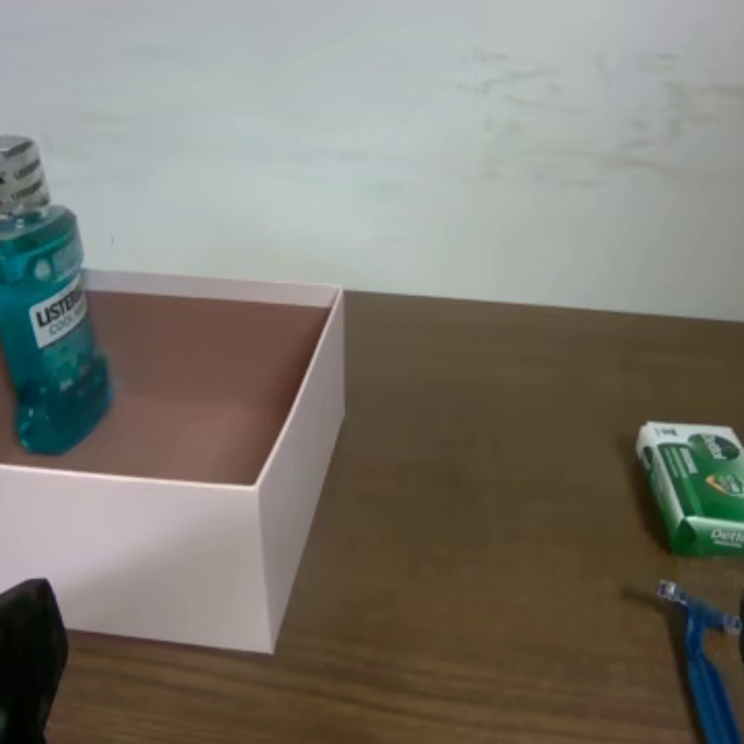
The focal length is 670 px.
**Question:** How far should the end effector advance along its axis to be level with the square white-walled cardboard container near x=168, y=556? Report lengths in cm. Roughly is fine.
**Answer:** 13 cm

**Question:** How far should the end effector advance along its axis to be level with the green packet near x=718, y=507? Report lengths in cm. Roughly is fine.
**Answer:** 21 cm

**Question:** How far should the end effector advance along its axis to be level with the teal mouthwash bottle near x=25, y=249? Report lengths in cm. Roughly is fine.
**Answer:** 26 cm

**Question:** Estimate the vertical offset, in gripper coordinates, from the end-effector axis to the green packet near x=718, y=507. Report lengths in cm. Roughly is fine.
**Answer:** 13 cm down

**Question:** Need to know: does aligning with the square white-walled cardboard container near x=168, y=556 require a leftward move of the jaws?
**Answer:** yes

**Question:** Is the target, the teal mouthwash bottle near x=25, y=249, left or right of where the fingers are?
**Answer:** left

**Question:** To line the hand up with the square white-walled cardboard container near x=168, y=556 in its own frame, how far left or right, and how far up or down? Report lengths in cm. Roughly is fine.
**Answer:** 8 cm to the left / 10 cm down

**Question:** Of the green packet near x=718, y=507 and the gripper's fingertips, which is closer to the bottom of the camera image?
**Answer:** the gripper's fingertips

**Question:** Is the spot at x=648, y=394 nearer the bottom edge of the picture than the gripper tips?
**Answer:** no

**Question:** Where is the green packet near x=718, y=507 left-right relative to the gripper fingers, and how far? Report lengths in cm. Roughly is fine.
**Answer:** 17 cm to the right

